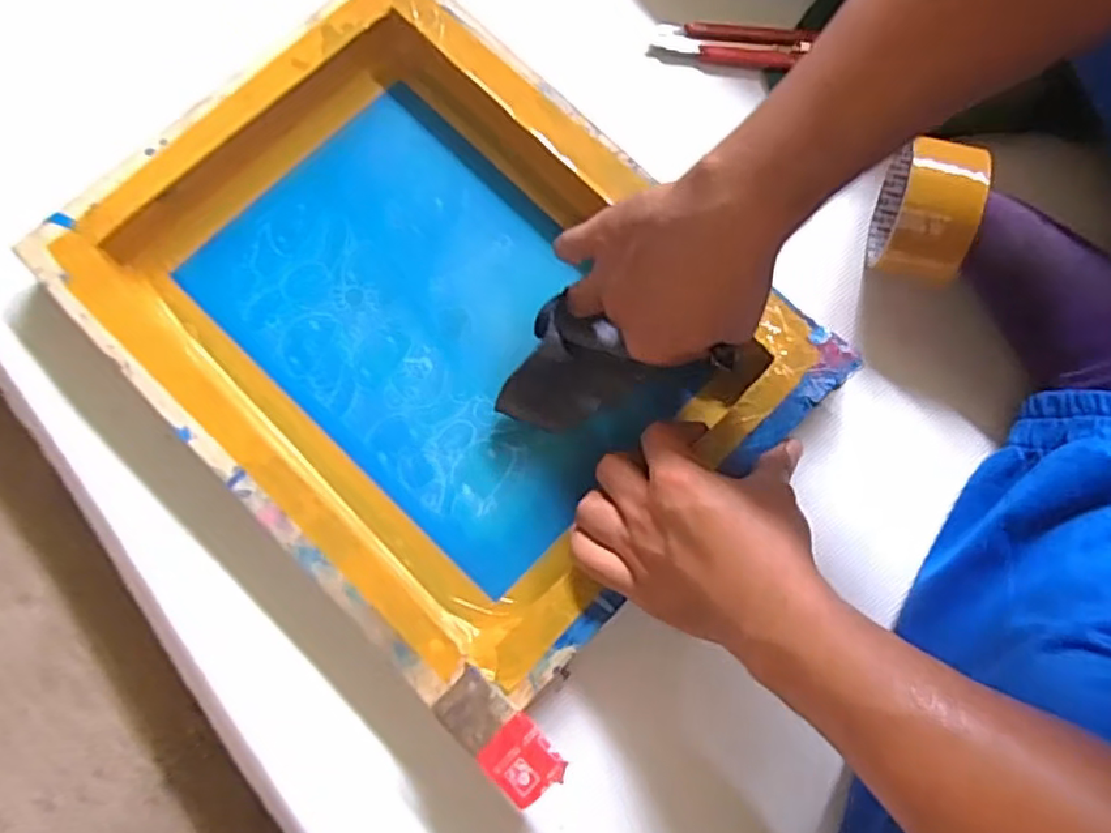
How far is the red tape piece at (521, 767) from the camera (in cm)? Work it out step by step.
Edge pixels: (496, 730), (546, 792)
True size: about 4.2 cm
Apparent size = sqrt((546 - 496)^2 + (792 - 730)^2) = 80 px
Focal length: about 810 px
Distance from the camera = focal length * true size / apparent size = 810 * 4.2 / 80 = 42.5 cm
